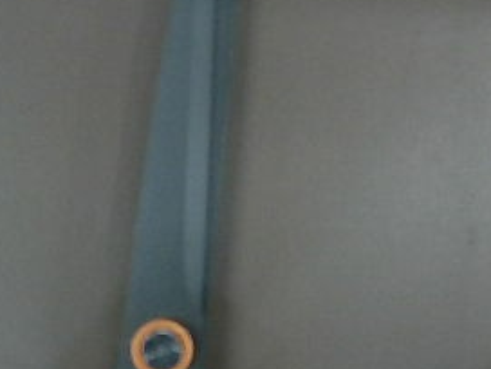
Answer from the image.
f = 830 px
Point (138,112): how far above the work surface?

Roughly 0.000 metres

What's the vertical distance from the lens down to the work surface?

Roughly 0.148 metres

